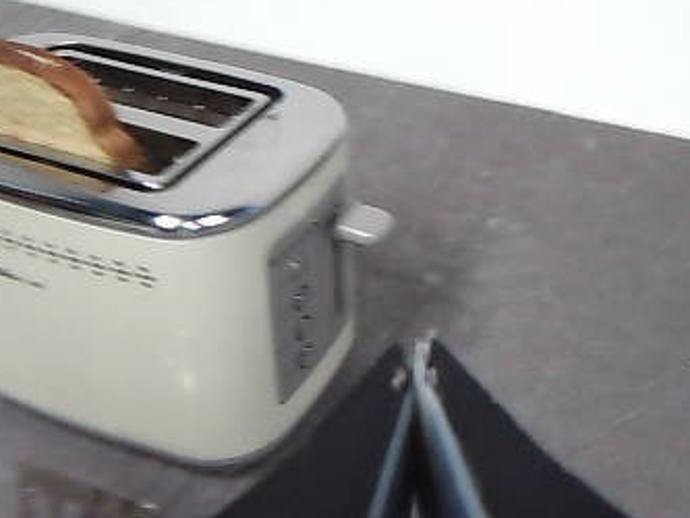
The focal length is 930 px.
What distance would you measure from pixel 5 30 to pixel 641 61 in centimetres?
68.1

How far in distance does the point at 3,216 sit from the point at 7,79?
0.07 metres

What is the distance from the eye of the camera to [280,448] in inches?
21.67

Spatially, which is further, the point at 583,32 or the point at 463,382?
the point at 583,32

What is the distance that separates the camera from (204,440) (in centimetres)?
50.9

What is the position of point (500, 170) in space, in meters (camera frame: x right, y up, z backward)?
(0.131, 0.074, -0.775)

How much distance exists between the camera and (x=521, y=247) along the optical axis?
2.277ft

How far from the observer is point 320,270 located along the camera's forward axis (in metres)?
0.51

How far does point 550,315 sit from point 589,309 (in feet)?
0.10

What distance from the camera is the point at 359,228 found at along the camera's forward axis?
0.49 m

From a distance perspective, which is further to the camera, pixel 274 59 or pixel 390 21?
pixel 274 59

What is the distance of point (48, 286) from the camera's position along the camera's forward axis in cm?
48.4

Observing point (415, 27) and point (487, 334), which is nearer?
point (487, 334)

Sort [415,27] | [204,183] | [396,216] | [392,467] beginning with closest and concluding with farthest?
[392,467] < [204,183] < [396,216] < [415,27]

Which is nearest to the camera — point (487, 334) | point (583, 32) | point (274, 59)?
point (487, 334)

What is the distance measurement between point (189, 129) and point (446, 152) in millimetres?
360

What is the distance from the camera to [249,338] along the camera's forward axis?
47.3cm

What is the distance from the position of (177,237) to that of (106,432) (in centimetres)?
16.0

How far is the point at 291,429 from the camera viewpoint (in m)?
0.54

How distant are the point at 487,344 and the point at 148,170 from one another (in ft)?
0.86

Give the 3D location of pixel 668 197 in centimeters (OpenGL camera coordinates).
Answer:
(26.0, 4.9, -73.5)

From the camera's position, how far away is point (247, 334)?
0.47 meters

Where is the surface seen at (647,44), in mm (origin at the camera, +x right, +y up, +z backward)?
(259, 184, -776)
